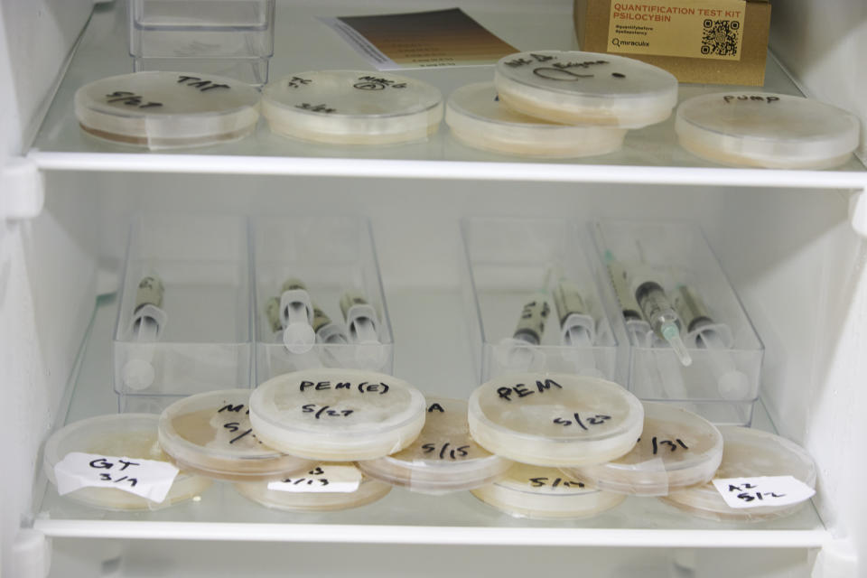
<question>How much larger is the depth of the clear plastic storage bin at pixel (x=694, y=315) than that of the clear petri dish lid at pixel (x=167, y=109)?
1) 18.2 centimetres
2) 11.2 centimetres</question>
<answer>1</answer>
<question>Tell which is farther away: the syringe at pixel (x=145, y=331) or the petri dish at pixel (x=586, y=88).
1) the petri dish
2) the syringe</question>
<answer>2</answer>
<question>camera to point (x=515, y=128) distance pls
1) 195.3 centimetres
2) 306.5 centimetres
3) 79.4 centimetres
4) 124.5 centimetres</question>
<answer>3</answer>
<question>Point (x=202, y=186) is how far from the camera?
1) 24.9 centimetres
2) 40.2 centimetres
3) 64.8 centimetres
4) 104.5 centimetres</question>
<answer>4</answer>
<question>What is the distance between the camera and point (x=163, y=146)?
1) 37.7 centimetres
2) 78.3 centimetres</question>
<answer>2</answer>
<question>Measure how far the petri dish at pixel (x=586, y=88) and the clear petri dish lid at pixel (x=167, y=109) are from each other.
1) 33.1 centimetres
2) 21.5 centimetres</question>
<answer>2</answer>
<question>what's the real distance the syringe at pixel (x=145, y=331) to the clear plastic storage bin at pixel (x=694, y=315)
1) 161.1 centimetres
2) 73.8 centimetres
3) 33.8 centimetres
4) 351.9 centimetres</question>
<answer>3</answer>
